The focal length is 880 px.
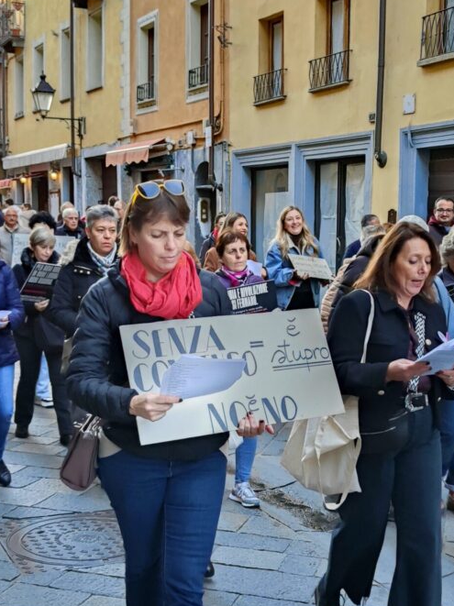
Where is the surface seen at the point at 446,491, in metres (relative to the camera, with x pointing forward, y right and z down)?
(5.99, 1.53, 1.32)

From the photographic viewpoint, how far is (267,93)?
17281mm

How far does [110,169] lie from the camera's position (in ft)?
84.4

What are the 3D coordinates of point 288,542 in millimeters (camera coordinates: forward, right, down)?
(5020, 356, 1388)

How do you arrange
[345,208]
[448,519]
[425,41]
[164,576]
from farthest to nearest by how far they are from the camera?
1. [345,208]
2. [425,41]
3. [448,519]
4. [164,576]

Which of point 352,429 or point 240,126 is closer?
point 352,429

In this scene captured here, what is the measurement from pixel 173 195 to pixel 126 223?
0.19 m

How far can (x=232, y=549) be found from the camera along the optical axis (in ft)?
16.1

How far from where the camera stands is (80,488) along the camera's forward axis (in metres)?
3.04

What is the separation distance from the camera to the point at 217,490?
3.03 metres

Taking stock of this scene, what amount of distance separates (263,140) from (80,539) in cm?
1330

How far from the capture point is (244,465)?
5830mm

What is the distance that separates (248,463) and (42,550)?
155cm

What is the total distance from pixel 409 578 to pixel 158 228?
1770mm

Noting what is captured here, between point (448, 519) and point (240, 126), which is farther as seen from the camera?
point (240, 126)

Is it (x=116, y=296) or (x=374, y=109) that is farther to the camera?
(x=374, y=109)

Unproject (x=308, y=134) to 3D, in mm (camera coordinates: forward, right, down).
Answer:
(15907, 1479, -3047)

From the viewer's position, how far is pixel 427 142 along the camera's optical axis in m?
12.9

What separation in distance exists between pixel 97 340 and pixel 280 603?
1.93m

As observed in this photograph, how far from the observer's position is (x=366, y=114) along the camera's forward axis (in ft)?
46.9

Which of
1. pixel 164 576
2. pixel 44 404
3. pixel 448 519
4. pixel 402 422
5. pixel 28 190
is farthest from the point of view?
pixel 28 190

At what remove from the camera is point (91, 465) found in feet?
9.99

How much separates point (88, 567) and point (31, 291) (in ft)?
10.6
